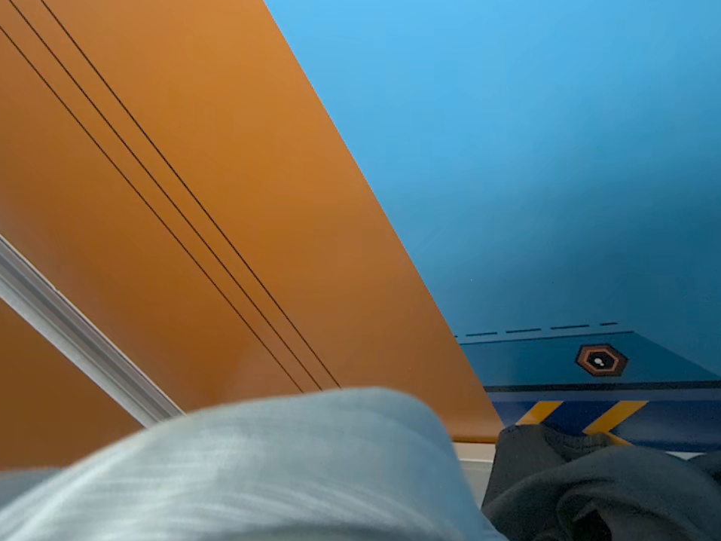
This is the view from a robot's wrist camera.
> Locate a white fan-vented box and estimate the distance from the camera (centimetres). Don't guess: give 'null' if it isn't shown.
null
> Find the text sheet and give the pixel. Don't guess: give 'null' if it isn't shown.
null
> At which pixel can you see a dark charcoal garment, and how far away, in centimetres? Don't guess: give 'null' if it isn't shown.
column 688, row 539, 22.8 cm
